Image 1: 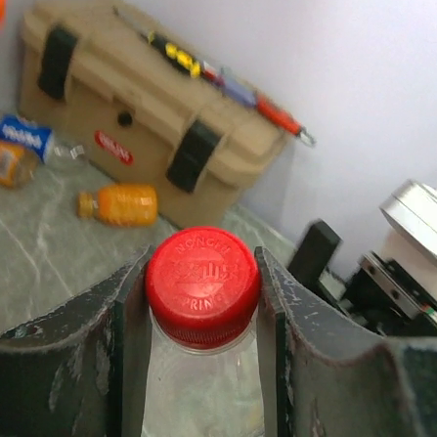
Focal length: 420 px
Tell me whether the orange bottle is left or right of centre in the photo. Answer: left
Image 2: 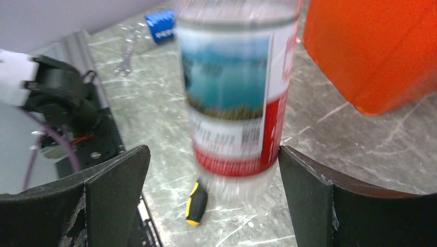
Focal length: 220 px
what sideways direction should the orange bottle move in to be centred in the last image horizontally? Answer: left
